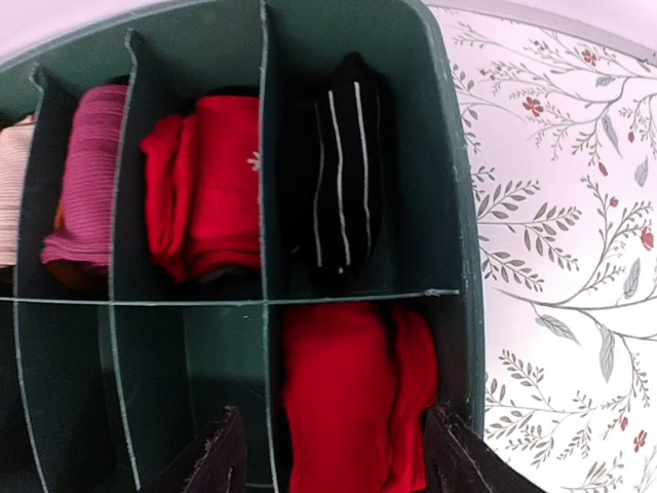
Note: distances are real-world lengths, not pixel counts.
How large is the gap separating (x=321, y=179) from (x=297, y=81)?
0.055 m

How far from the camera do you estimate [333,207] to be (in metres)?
0.147

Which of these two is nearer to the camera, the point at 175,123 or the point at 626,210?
the point at 175,123

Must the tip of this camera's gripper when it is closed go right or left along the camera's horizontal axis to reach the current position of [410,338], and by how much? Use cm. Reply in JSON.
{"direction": "right", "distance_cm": 2.7}

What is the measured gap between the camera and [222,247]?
0.448ft

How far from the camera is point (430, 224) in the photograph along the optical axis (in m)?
0.122

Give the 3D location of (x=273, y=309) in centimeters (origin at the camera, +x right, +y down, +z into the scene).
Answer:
(-1.9, 2.2, 11.5)

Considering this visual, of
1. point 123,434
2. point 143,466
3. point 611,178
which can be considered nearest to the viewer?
point 143,466

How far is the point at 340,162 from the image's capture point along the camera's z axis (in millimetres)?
144

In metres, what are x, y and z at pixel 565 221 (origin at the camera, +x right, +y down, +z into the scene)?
(0.145, -0.014, 0.182)

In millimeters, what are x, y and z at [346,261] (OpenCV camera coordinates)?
(7, 7, 147)

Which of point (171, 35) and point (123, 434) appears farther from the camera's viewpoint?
point (123, 434)

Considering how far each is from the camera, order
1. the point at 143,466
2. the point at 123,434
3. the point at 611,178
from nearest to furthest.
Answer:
the point at 143,466 → the point at 123,434 → the point at 611,178

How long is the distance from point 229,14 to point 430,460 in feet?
0.568

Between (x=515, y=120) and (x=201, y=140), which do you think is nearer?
(x=201, y=140)

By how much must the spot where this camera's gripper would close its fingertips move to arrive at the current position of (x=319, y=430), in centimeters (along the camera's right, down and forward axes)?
(-0.5, 1.0, 1.3)

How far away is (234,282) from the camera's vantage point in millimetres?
159

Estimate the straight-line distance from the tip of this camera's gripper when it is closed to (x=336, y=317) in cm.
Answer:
3.6

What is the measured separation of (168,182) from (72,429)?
0.460ft

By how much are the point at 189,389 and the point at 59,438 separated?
0.078 meters

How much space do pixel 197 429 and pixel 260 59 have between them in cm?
19.1

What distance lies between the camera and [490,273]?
179 millimetres

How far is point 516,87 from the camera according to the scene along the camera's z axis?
0.195 metres

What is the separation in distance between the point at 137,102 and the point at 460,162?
0.128m

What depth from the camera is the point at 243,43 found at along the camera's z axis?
13.1cm

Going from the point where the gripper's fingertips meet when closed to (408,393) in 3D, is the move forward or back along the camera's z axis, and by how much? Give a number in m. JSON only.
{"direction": "forward", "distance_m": 0.019}

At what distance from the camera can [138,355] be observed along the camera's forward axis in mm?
121
